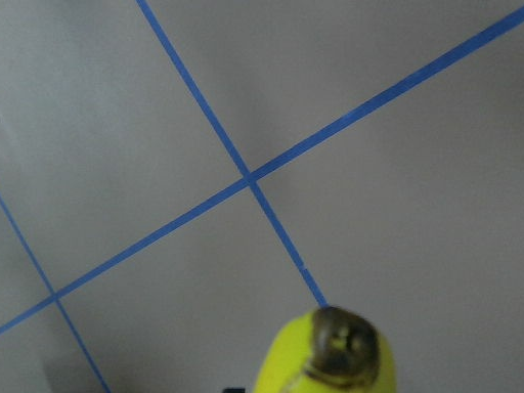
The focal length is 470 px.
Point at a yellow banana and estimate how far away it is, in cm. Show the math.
Pixel: (329, 355)
Opposite edges: (268, 353), (391, 353)
Apparent size = 391 - 268 = 123 px
Actual size ~ 3.8 cm
Depth = focal length * actual size / apparent size = 470 * 3.8 / 123 = 14.5 cm
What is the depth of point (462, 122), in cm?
36.9
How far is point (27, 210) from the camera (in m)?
0.668
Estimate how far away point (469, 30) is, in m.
0.351
